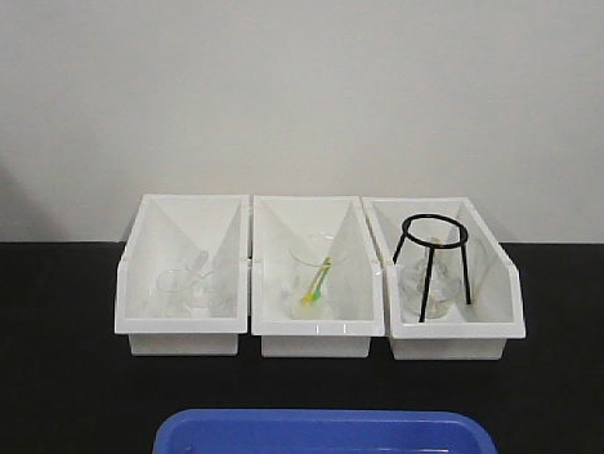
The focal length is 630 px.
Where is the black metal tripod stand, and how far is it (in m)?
(406, 222), 0.910 m
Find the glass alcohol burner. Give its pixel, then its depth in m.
(414, 256), 0.939 m
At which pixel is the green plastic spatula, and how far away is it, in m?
(317, 296), 0.847 m
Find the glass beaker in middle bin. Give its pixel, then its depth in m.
(314, 288), 0.834 m
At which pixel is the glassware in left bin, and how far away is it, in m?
(184, 289), 0.879 m
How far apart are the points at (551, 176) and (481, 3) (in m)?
0.298
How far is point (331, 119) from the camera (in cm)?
93.3
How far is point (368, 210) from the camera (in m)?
0.885
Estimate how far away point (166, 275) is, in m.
0.929
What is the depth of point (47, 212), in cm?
99.8
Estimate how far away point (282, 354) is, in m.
0.766
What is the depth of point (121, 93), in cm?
91.4
